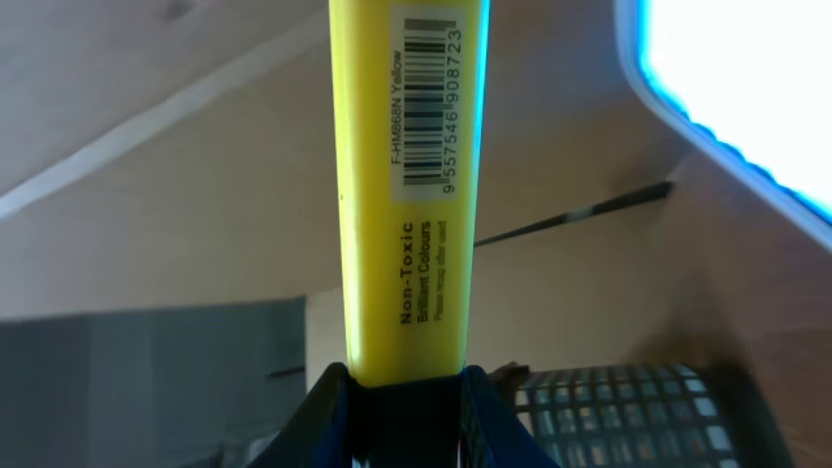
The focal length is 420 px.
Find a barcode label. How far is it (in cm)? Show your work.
Location: (425, 26)
Edges: (390, 103), (459, 103)
Size in pixels = 459 - 390 = 69 px
Actual size: about 1.2 cm
Distance from the camera = focal length * actual size / size in pixels = 420 * 1.2 / 69 = 7.3 cm
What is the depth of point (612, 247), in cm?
63.6
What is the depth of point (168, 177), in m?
0.28
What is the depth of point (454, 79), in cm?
7.1
